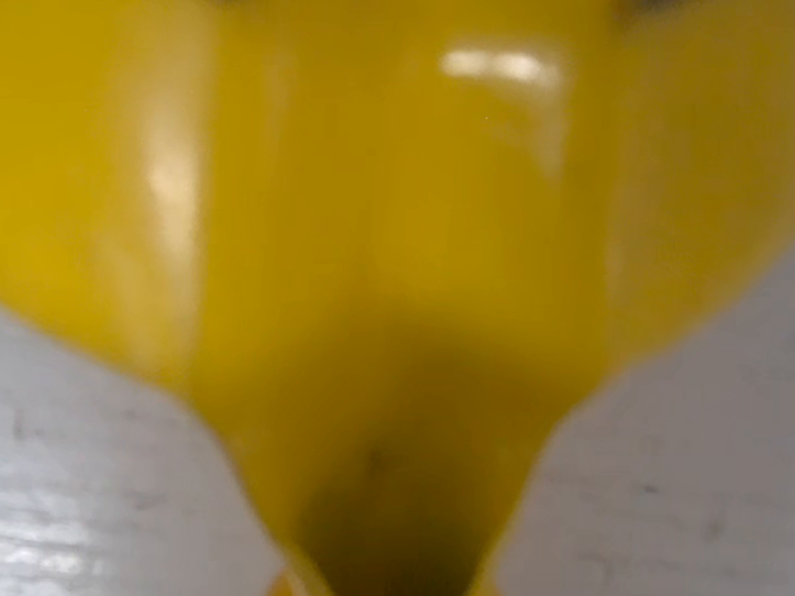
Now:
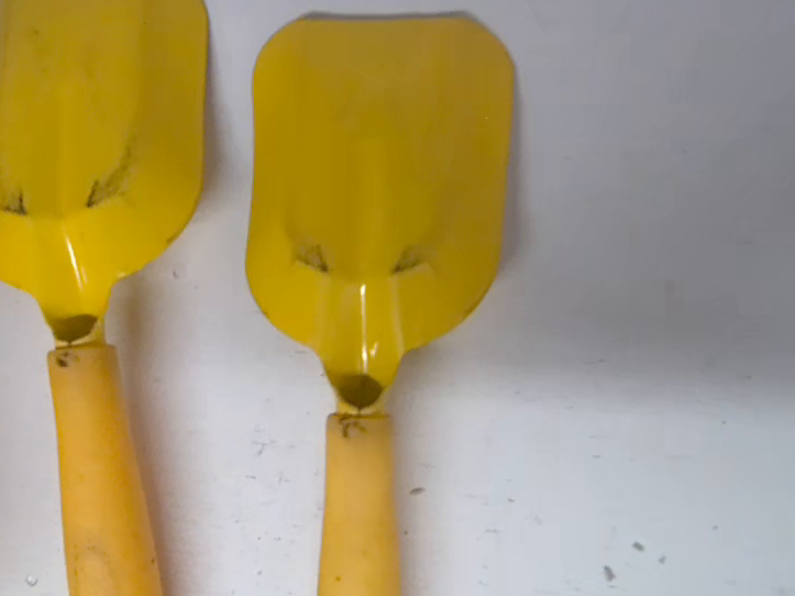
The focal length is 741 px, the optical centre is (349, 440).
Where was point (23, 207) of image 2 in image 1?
out of view
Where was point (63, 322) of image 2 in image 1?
out of view
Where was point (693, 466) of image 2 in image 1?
out of view
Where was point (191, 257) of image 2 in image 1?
out of view
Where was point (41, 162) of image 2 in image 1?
out of view
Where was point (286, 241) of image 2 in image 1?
out of view
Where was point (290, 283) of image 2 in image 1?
out of view
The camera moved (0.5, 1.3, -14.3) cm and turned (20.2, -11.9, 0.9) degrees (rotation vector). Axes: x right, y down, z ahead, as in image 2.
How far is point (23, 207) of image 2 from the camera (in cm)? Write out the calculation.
In image 1: out of view, so can't triangulate
Estimated depth ~ 18.8 cm
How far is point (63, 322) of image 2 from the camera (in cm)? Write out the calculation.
In image 1: out of view, so can't triangulate
Estimated depth ~ 19.1 cm
